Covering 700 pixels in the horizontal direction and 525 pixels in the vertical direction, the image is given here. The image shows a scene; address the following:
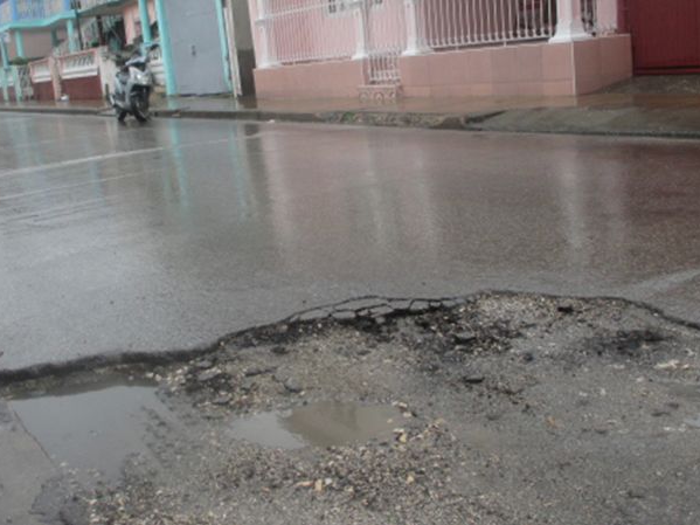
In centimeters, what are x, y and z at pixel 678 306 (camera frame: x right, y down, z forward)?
(150, 20, 427)

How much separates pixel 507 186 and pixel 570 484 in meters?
5.06

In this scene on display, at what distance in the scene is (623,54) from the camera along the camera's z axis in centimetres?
1314

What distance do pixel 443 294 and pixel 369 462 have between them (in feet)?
5.97

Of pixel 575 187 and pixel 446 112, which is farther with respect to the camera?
pixel 446 112

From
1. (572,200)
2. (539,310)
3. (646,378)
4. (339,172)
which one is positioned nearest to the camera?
(646,378)

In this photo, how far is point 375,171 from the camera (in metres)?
9.06

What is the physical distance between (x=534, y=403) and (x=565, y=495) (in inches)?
26.4

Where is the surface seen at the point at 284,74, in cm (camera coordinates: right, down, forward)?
(-139, -398, 1923)

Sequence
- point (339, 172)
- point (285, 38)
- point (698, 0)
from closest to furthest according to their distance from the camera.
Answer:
point (339, 172) → point (698, 0) → point (285, 38)

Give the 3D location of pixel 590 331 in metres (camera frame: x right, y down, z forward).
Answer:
(1.06, 0.31, 4.11)

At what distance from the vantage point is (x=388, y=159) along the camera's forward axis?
32.2 ft

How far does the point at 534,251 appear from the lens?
549 cm

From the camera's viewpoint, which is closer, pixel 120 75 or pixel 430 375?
pixel 430 375

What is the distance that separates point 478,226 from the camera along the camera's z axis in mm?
6286

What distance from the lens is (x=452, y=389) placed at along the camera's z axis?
3581mm

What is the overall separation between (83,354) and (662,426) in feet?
8.44

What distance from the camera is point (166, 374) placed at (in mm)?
4002

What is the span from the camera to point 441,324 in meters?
4.33

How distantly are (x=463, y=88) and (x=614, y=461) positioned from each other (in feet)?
40.2

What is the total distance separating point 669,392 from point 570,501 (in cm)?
90

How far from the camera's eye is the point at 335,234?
6.35 m

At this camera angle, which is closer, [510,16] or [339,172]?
[339,172]
